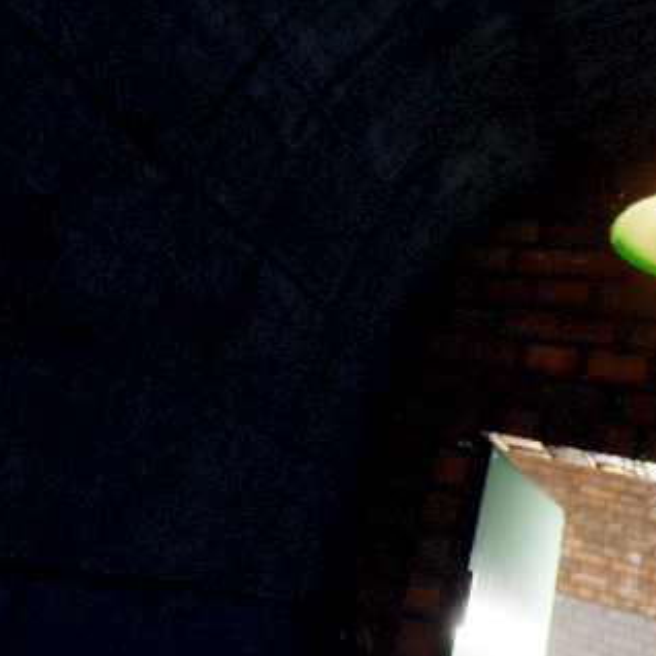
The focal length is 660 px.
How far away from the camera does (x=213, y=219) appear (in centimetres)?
127

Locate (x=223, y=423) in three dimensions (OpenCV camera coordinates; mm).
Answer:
(-215, 188, 1389)

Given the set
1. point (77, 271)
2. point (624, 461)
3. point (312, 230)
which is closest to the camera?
point (77, 271)

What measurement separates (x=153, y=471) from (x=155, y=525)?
102 mm

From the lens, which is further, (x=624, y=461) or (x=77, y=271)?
(x=624, y=461)

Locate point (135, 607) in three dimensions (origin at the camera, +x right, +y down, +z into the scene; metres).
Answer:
(-0.35, 0.49, 1.24)

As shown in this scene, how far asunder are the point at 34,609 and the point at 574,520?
228 inches

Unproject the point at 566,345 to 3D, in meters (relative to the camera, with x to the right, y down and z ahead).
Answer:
(0.64, 0.04, 1.80)

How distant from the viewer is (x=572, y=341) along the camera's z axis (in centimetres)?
179

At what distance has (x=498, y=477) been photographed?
1.93 metres

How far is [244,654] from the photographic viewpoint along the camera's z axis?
1.55 metres

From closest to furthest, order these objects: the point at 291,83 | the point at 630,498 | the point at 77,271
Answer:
the point at 77,271 < the point at 291,83 < the point at 630,498

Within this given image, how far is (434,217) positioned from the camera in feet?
6.17

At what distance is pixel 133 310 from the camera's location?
1141mm

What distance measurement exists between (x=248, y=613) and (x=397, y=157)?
3.69 ft

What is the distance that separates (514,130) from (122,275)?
46.5 inches

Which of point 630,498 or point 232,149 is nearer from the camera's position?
point 232,149

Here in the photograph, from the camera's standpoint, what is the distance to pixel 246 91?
1.23 m

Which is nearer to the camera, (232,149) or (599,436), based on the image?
(232,149)

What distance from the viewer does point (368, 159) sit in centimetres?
157

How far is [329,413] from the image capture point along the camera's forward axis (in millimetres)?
1749

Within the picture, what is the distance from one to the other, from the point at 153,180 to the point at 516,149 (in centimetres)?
113

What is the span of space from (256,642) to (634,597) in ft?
16.8
